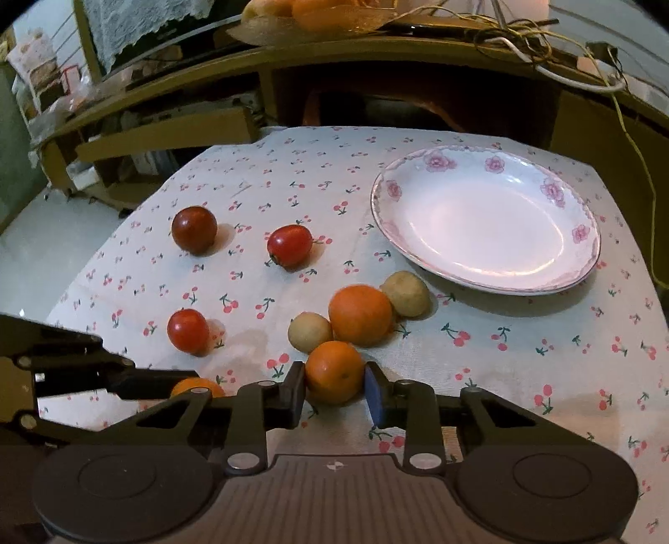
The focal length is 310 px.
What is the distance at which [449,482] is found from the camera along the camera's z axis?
0.160 ft

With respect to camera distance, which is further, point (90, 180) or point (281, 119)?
point (90, 180)

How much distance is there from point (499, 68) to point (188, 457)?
0.418m

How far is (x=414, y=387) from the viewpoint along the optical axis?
0.095 meters

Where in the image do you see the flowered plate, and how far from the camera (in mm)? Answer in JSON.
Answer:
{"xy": [586, 234], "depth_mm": 172}

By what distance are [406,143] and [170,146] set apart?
16.29 inches

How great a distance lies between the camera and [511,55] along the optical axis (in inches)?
9.03

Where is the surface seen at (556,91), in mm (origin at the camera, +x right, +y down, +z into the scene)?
(271, -251, 247)

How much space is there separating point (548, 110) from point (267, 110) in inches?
15.77

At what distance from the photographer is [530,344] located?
0.159 m

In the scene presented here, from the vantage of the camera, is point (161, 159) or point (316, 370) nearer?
point (316, 370)

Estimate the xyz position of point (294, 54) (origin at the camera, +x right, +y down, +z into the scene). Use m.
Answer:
(-0.053, -0.300, 0.301)

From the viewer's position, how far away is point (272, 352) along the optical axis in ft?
0.603

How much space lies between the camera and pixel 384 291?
0.179m

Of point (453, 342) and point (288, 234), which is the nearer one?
point (453, 342)

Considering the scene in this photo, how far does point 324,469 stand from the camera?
0.054 metres

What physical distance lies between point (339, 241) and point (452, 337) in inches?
4.50

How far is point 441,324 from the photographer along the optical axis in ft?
0.587
